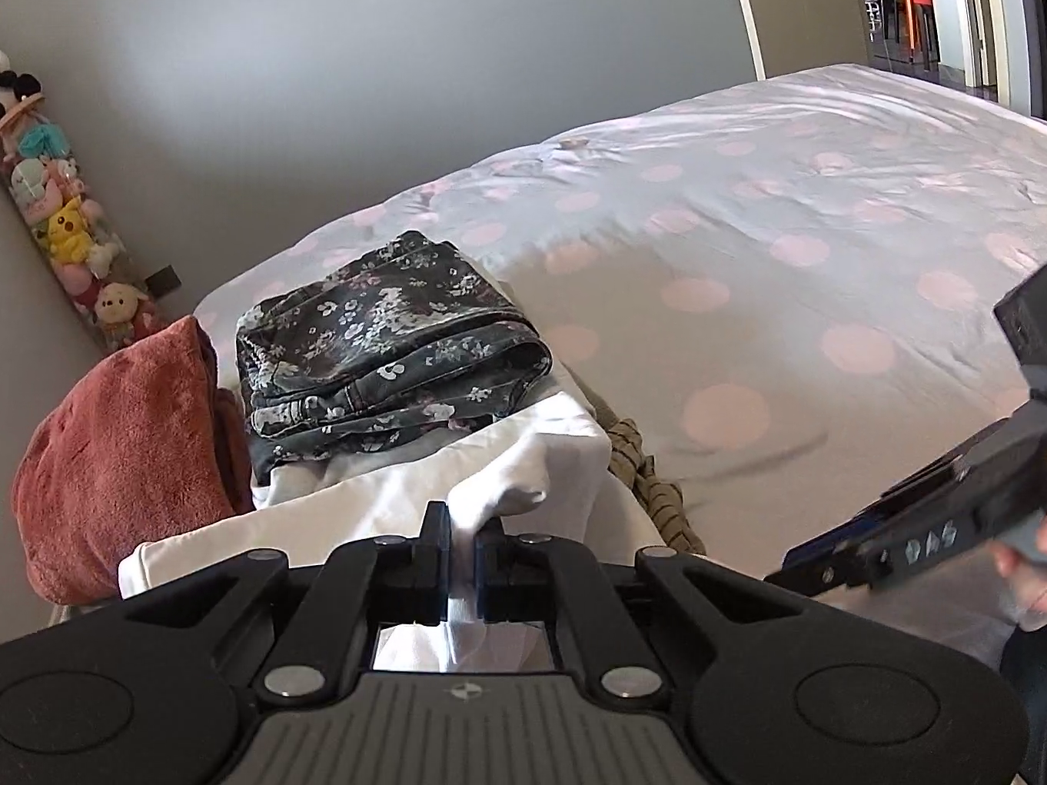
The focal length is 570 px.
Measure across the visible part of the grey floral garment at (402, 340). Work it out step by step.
Physical size ≈ 22.6 cm
Opposite edges: (241, 382), (518, 310)
Size in pixels = √((518 − 241)² + (382 − 310)²) = 286 px
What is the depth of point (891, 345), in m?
0.40
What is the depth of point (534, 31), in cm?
165.6
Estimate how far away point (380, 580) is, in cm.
9.6
